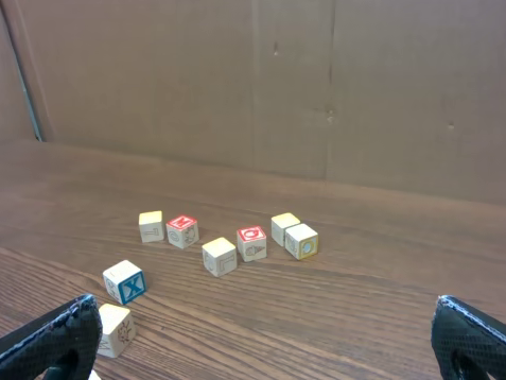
What does the arm have to do, in the gripper's frame, to bring its fingertips to the whitish block located at (115, 315) (mm)? Tell me briefly.
Answer:
136 millimeters to the left, 163 millimeters down and 161 millimeters forward.
